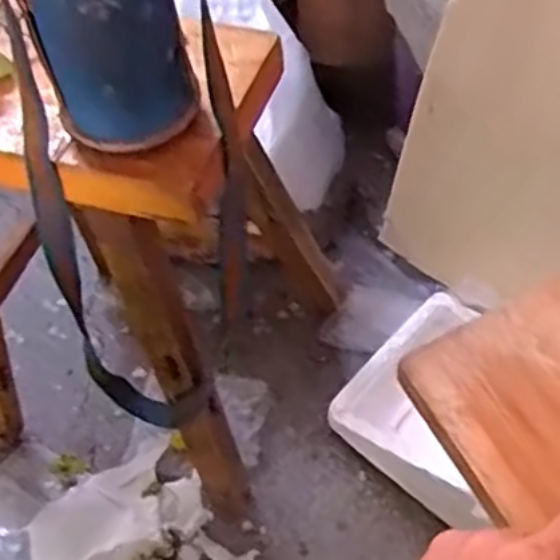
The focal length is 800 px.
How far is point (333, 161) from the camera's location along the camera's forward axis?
3.281ft

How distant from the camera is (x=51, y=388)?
3.184 feet

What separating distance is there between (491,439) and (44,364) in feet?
2.289

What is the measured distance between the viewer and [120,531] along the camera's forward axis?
33.38 inches

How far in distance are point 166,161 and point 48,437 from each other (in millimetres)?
489

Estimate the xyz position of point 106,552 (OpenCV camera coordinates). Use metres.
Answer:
(-0.181, 0.286, 0.837)

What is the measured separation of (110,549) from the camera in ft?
2.749

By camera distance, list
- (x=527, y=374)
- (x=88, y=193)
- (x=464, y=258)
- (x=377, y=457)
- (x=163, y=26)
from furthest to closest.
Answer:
(x=464, y=258) > (x=377, y=457) > (x=88, y=193) > (x=163, y=26) > (x=527, y=374)

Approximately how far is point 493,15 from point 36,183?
49.3 centimetres

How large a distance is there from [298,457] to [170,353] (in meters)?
0.240

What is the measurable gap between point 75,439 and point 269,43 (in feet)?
1.688

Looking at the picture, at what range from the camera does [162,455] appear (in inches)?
35.05

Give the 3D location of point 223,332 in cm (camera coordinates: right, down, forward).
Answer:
(-6.6, 6.3, 96.1)

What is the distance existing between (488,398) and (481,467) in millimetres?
44

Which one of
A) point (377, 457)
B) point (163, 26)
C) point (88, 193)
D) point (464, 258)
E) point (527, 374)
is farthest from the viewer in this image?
point (464, 258)

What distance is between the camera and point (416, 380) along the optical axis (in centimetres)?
45.2

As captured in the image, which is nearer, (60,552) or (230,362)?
(60,552)

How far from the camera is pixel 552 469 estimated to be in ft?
1.335

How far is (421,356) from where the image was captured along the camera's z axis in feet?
1.507

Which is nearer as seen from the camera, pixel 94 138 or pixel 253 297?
pixel 94 138

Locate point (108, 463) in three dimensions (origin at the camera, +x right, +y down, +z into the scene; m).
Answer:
(-0.194, 0.209, 0.916)

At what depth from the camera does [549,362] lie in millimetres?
451

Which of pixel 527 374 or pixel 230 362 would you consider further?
pixel 230 362
